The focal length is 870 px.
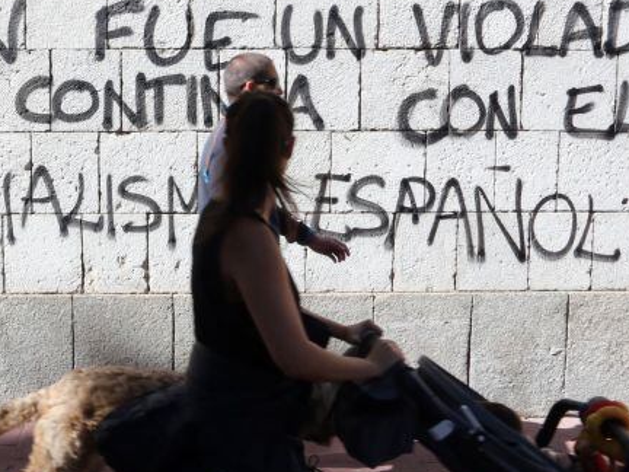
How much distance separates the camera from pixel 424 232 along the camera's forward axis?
18.0 ft

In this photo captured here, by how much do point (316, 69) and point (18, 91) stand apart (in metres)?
1.80

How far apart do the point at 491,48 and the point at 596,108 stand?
0.73 metres

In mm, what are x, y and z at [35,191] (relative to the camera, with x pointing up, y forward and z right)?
(270, 5098, -1690)

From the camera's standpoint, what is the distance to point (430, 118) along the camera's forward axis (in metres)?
5.44

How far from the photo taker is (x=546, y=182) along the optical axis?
5565mm

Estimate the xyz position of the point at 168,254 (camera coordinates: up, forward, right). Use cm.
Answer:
(-11, 524, -90)

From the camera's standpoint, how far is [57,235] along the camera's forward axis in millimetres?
5133

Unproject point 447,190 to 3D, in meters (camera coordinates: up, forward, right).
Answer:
(0.28, 5.49, 0.78)

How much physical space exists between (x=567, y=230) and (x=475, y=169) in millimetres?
667

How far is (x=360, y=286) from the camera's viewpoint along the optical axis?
17.9 feet

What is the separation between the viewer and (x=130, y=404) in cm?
257

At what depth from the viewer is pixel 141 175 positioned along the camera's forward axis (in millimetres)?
5185

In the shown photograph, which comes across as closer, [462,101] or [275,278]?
[275,278]

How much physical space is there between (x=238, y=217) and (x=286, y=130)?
0.27 metres

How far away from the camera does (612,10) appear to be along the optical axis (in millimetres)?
5543

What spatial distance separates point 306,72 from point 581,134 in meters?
1.71

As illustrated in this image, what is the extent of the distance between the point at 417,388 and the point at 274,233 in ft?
1.83

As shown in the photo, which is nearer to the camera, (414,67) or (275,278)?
(275,278)

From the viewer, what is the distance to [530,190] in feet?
18.2
